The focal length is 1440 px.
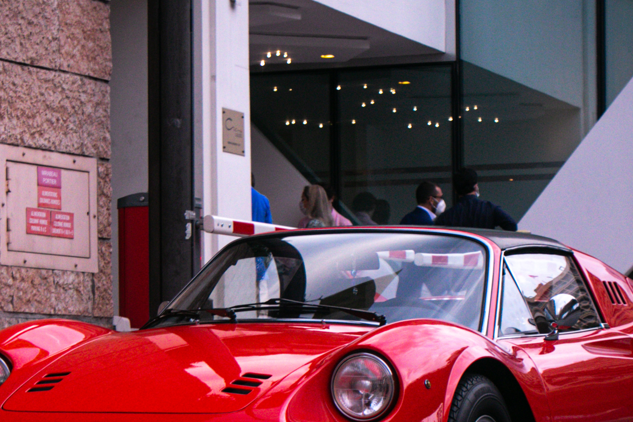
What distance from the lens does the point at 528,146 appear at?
1686 centimetres

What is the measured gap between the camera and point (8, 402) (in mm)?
4985

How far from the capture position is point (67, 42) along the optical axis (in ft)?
29.7

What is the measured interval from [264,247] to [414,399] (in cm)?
152

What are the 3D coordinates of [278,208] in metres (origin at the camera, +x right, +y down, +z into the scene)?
(-0.46, -0.03, 17.11)

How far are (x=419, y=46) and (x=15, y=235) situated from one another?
8455 millimetres

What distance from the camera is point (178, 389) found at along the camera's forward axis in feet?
15.4

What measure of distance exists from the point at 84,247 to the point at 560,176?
842 cm

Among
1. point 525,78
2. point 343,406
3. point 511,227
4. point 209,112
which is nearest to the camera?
point 343,406

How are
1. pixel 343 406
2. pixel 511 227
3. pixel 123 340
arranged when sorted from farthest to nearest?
pixel 511 227 > pixel 123 340 > pixel 343 406

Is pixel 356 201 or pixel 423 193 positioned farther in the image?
pixel 356 201

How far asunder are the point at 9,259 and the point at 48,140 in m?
0.84

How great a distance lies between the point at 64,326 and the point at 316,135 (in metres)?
11.8

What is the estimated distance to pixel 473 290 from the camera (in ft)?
18.1

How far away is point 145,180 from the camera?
11158mm

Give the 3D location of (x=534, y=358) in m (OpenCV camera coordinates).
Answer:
(0.80, 0.54, 5.35)

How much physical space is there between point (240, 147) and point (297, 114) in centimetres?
550

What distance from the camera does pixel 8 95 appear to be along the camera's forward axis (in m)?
8.59

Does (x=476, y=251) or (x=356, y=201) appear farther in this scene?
(x=356, y=201)

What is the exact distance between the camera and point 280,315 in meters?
5.50

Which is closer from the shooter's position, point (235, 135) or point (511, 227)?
point (511, 227)

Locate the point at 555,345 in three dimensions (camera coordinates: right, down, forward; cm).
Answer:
(91, 52, 556)

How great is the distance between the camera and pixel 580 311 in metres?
5.99
